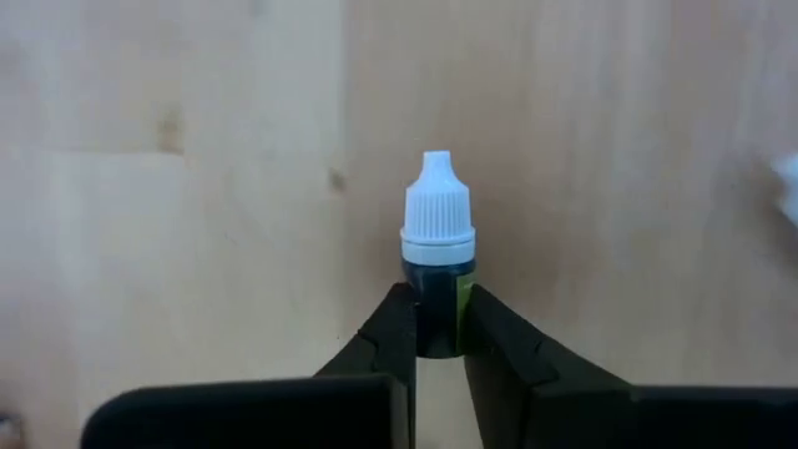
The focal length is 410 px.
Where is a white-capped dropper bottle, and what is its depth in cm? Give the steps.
Location: (439, 235)
Edge pixels: (438, 151), (438, 357)
Size in pixels = 357 - 151 = 206 px
Actual size ≈ 4.7 cm
Distance = focal length · actual size / size in pixels = 410 · 4.7 / 206 = 9.4 cm
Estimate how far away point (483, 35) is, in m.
0.097
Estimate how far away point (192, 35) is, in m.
0.106
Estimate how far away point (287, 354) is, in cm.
12.3
